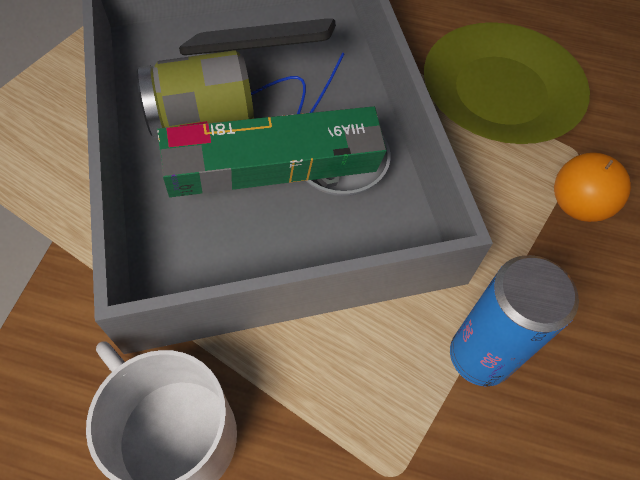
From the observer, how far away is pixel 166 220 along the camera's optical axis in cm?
52.6

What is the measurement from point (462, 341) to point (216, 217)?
246 mm

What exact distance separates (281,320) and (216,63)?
241 mm

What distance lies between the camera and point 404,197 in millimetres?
546

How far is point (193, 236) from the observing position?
0.518 meters

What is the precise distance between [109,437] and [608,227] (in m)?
0.469

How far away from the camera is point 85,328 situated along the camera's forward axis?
1.563 ft

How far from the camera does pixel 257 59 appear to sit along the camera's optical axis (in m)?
0.630

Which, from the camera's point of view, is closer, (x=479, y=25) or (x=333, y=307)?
(x=333, y=307)

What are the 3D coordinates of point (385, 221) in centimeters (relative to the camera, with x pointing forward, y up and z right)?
(53.2, 1.7, 6.1)

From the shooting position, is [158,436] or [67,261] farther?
[67,261]

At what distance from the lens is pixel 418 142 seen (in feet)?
1.768

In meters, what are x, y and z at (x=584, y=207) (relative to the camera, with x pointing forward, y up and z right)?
(0.505, 0.029, 0.235)

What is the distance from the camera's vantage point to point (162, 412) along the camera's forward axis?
1.446 ft

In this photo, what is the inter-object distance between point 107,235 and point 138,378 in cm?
11.4

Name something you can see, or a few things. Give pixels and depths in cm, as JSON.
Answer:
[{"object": "box", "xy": [270, 150], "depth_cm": 48.1}, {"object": "can", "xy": [513, 319], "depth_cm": 35.0}]

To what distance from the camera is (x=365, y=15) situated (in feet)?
2.083

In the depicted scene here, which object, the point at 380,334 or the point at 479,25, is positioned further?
the point at 479,25
